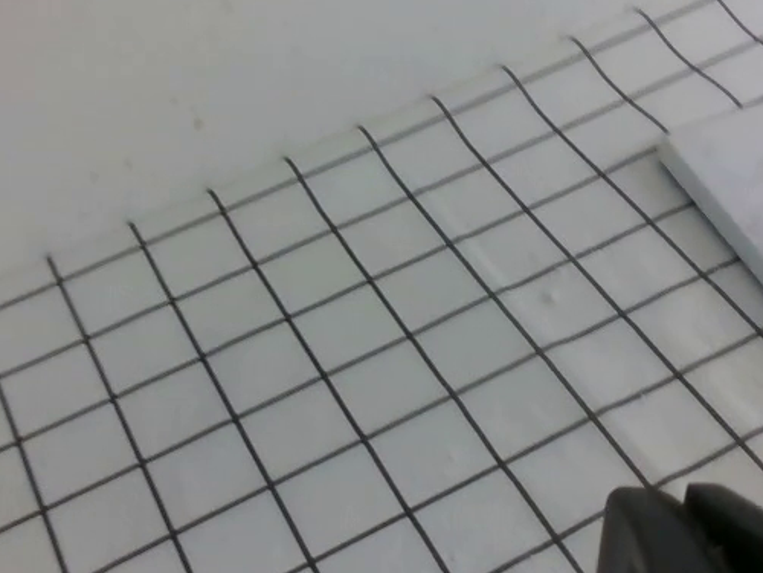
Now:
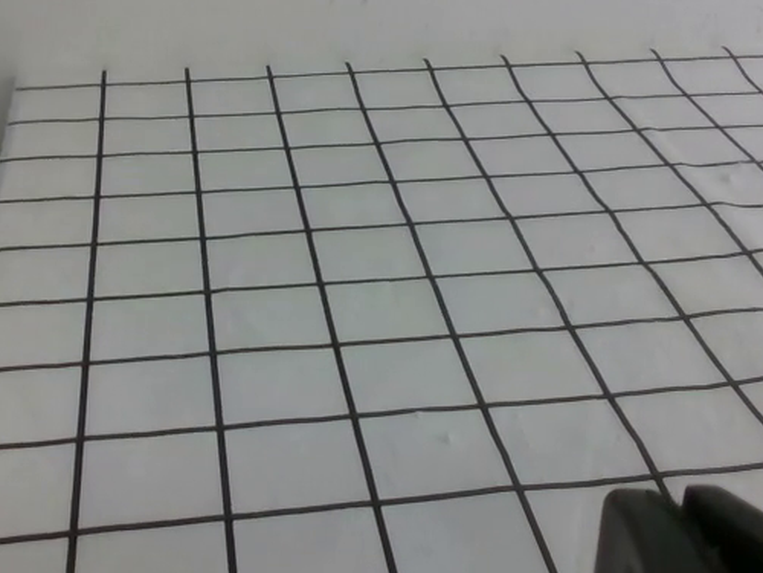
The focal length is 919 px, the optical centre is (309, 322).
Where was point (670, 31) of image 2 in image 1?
[454, 82]
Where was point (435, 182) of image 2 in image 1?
[267, 398]
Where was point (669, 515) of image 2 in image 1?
on the gripper
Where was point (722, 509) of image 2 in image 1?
on the gripper
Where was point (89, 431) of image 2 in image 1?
out of view
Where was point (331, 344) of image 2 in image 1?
out of view
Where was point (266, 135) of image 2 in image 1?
[72, 377]
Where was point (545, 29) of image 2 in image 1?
[328, 124]
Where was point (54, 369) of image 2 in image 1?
out of view
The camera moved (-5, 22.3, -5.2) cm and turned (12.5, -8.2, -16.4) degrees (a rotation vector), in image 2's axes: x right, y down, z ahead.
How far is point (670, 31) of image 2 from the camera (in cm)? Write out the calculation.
In image 1: (454, 82)
Lens distortion: small
Corrected for the turn = (454, 82) rotated by (-12.5, 8.2, 16.4) degrees = (620, 350)
Disparity in y = 350 - 31 = 319 px
Pixels from centre = 350 - 322 = 28 px
Depth = (focal length × move down - pixels from centre × move ahead) / disparity = (919 × 22.3 - 28 × (-5.2)) / 319 = (20493.7 - (-145.6)) / 319 = 20639.3 / 319 = 64.7 cm
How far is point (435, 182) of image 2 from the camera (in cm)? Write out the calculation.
In image 1: (267, 398)
Lens distortion: small
Corrected for the turn = (267, 398) rotated by (-12.5, 8.2, 16.4) degrees = (348, 608)
Disparity in y = 608 - 182 = 426 px
Pixels from centre = 608 - 322 = 286 px
Depth = (focal length × move down - pixels from centre × move ahead) / disparity = (919 × 22.3 - 286 × (-5.2)) / 426 = (20493.7 - (-1487.2)) / 426 = 21980.9 / 426 = 51.6 cm
